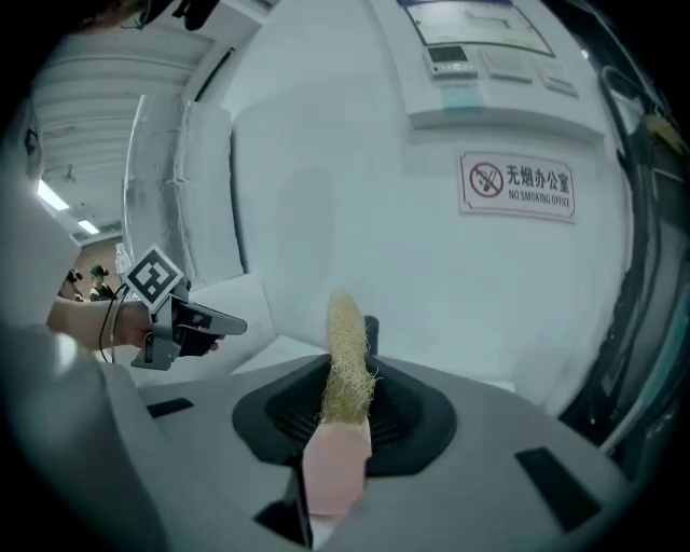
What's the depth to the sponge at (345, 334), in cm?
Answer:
11.4 cm
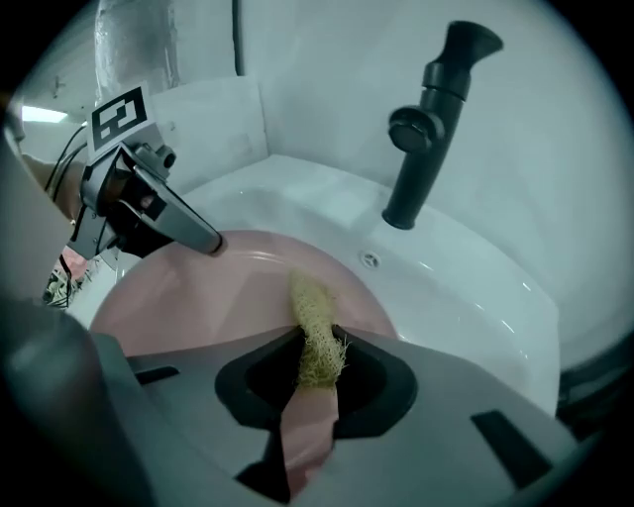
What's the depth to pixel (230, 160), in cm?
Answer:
31.9 cm
